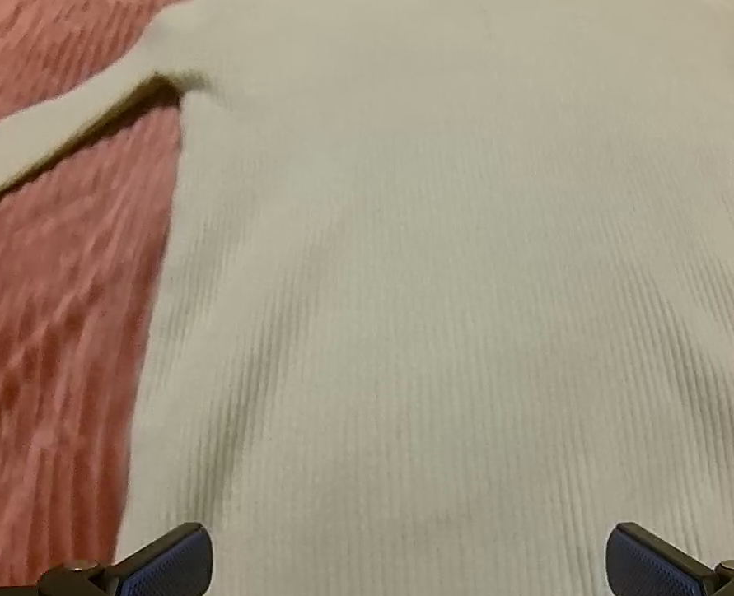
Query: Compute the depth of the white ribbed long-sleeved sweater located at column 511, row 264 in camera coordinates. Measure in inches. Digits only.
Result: 10.4
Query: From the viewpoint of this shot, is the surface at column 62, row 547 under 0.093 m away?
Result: No
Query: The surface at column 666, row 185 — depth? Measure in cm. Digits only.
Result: 28.2
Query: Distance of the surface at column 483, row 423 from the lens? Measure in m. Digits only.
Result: 0.226
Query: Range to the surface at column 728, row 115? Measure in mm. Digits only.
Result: 311
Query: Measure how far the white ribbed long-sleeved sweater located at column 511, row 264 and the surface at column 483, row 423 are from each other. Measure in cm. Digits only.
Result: 7.5
